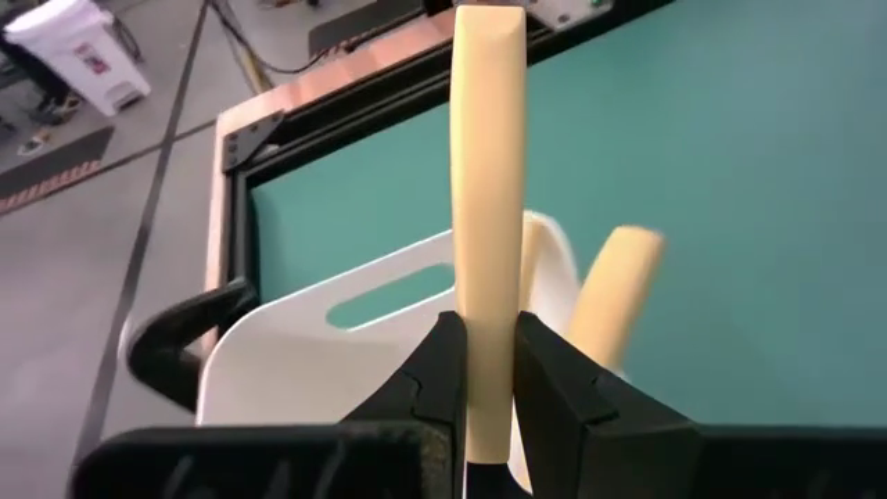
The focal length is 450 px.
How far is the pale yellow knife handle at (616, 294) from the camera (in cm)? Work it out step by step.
Real size ≈ 1.9 cm
Edge pixels: (585, 282), (642, 304)
Apparent size = √((642 - 585)² + (304 - 282)²) = 61 px
Distance = focal length × real size / apparent size = 450 × 1.9 / 61 = 14.0 cm
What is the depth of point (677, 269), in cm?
22.5
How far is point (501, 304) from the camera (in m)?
0.096
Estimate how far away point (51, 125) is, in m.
3.143
